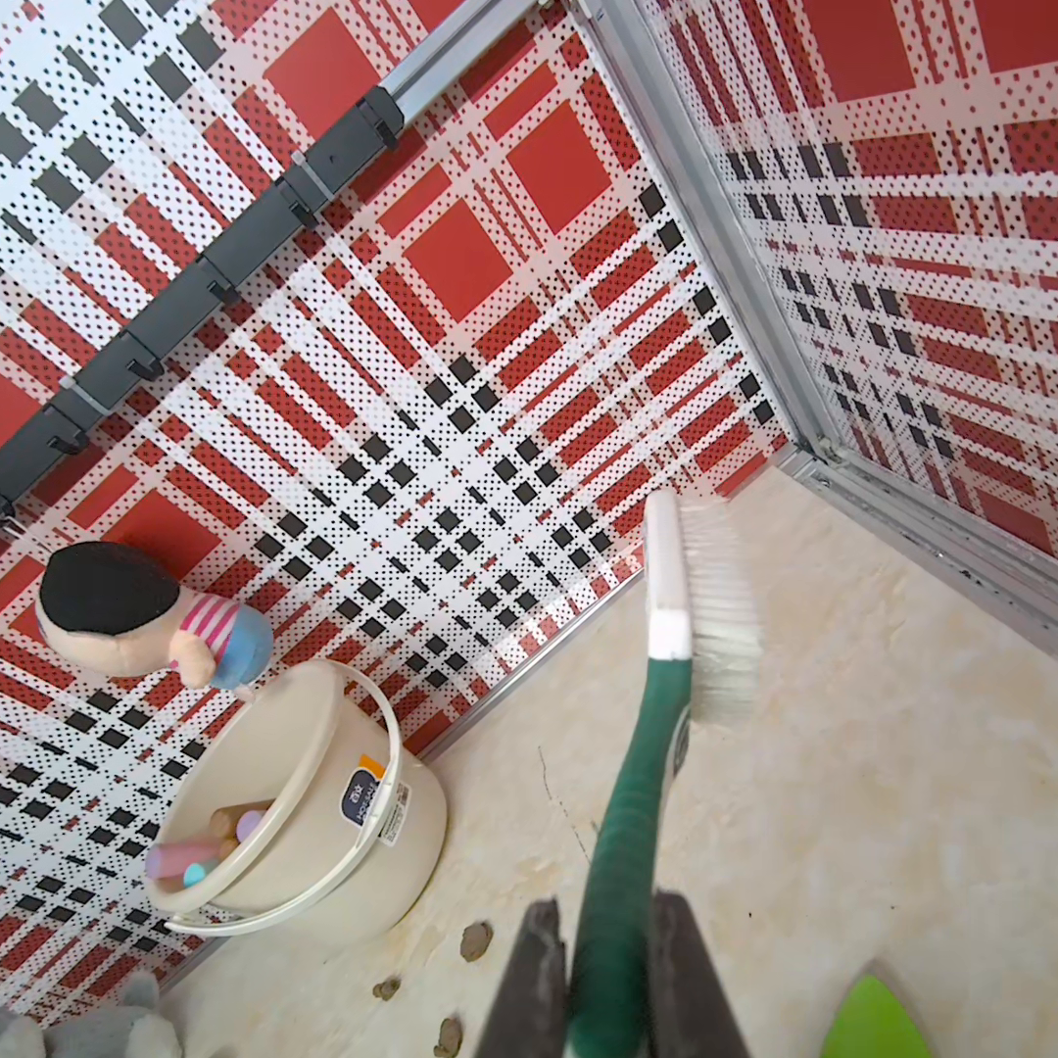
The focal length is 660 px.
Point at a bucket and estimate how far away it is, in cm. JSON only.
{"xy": [330, 871], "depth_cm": 52.7}
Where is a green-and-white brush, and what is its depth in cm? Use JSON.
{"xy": [702, 618], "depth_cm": 15.9}
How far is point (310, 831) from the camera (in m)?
0.522
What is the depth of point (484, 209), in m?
0.570
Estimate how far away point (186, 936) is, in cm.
82.0
